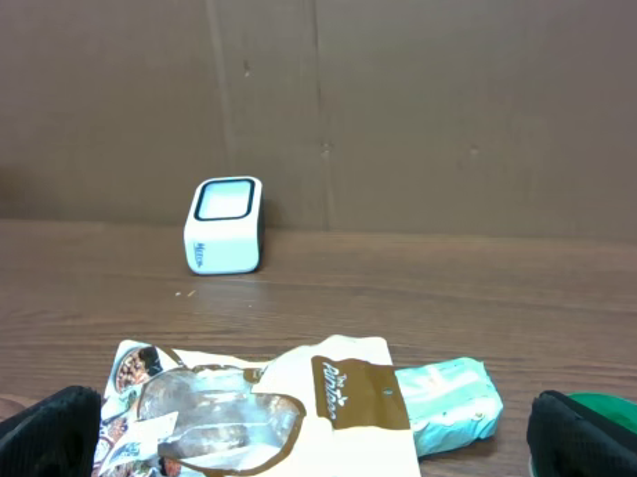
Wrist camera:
the teal wrapper at <448, 389> left/right of gripper = right
remaining stroke from the jaw tips to the teal wrapper at <448, 389> (millimetres) = 174
